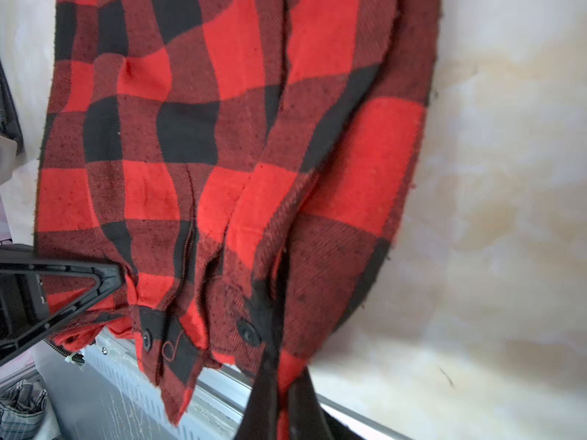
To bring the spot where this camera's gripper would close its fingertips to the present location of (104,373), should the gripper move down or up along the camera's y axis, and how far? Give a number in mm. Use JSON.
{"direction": "down", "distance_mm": 153}

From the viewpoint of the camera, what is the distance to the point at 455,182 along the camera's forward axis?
0.101m

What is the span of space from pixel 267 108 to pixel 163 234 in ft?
0.317

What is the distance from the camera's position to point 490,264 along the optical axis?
0.101m

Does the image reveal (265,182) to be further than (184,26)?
No

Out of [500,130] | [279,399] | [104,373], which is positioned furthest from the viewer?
[104,373]

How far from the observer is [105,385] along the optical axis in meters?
0.337

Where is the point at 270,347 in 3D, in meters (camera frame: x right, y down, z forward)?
(-0.009, 0.043, 0.088)

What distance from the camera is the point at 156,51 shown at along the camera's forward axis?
142mm

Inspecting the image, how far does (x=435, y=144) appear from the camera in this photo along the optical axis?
0.332 ft

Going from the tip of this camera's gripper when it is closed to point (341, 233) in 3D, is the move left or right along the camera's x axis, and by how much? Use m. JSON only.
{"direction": "right", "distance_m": 0.023}

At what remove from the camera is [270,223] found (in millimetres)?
93

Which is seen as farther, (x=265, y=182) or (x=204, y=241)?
(x=204, y=241)

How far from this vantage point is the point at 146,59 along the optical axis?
5.76 inches

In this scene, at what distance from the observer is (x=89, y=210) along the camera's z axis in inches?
6.34

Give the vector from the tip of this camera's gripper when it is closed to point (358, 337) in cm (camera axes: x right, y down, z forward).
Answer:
(4.1, 0.9, 4.1)

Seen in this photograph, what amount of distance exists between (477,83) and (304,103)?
0.062m

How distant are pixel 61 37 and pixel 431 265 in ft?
0.884

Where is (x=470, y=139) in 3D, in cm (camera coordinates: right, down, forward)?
(6.6, -2.8, 9.6)

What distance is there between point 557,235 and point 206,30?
167mm

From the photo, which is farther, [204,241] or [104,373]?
[104,373]

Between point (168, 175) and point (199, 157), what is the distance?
0.025 meters

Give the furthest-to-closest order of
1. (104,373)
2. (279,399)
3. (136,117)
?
1. (104,373)
2. (136,117)
3. (279,399)

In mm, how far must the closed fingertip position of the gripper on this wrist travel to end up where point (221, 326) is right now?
42

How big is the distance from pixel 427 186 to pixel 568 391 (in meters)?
0.087

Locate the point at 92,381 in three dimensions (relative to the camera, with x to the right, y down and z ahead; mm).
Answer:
(-313, 235, 364)

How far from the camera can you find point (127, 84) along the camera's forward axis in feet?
0.495
